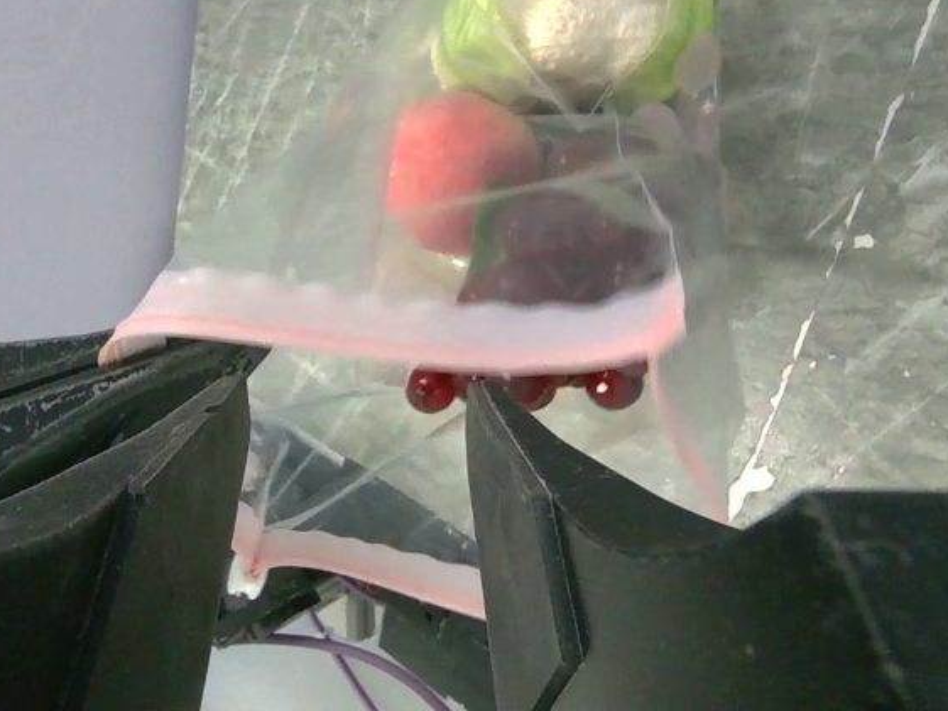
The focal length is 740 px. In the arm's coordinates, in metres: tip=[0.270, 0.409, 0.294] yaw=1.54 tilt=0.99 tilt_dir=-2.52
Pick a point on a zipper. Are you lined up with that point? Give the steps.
Zipper: at (401, 323)
Where the gripper would land, going straight down: (772, 283)
Offset right in the picture ≈ 0.000 m
Offset up in the picture ≈ 0.013 m (measured in the arm's xy plane; from this camera angle, the point appears below the landing spot)
Picture right, in the arm's axes = (cos(yaw), sin(yaw)) = (cos(1.54), sin(1.54)) = (0.031, 1.000)
Picture up, in the arm's axes = (-sin(yaw), cos(yaw)) = (-1.000, 0.031)
Move = offset right × picture right + offset up × picture up = 0.000 × (0.031, 1.000) + 0.013 × (-1.000, 0.031) = (-0.013, 0.000) m
New position = tip + move = (0.270, 0.409) + (-0.013, 0.000) = (0.257, 0.409) m
Distance to move = √((-0.013)² + 0.000²) = 0.013 m
Lined up (within 0.02 m)? 0.013 < 0.02, so yes
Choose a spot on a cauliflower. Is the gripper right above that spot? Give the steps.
Cauliflower: at (578, 4)
Where the gripper would land, going straight down: (772, 283)
Offset right in the picture ≈ -0.052 m
Offset up in the picture ≈ 0.117 m
Picture right, in the arm's axes = (cos(yaw), sin(yaw)) = (cos(1.54), sin(1.54)) = (0.031, 1.000)
Picture up, in the arm's axes = (-sin(yaw), cos(yaw)) = (-1.000, 0.031)
Move = offset right × picture right + offset up × picture up = -0.052 × (0.031, 1.000) + 0.117 × (-1.000, 0.031) = (-0.119, -0.048) m
New position = tip + move = (0.270, 0.409) + (-0.119, -0.048) = (0.151, 0.361) m
Distance to move = √((-0.119)² + (-0.048)²) = 0.128 m
Lined up (within 0.02 m)? 0.128 ≥ 0.02, so no
